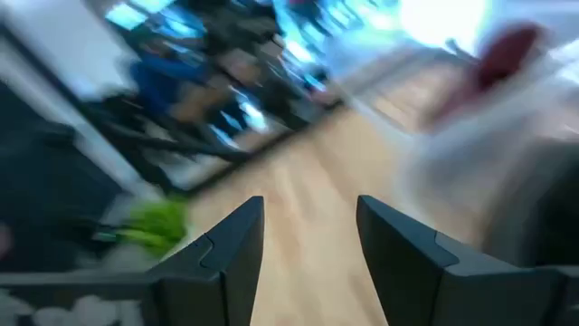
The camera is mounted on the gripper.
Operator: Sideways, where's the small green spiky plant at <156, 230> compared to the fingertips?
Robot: Left: 9.0 in
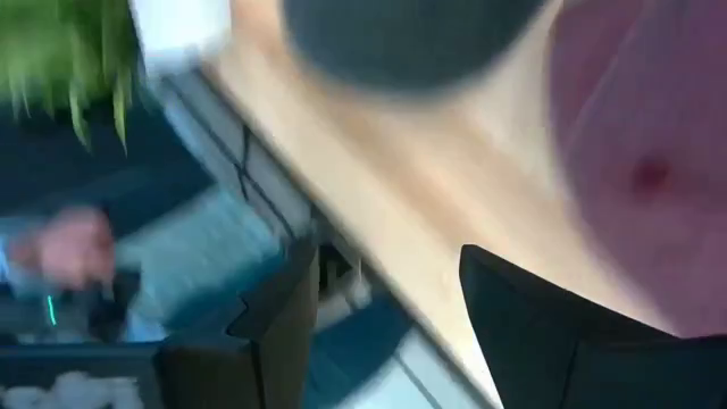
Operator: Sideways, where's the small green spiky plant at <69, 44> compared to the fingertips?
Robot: Left: 6.3 in
